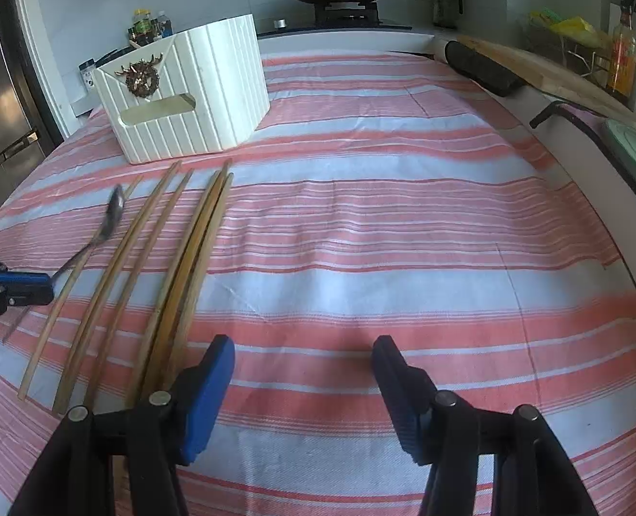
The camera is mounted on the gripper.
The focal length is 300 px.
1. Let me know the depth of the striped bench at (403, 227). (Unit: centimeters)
It's about 17.2 cm away.
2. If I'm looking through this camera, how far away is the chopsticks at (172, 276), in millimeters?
That's 162 mm.
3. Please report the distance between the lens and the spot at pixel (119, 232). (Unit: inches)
Maybe 7.8 in.
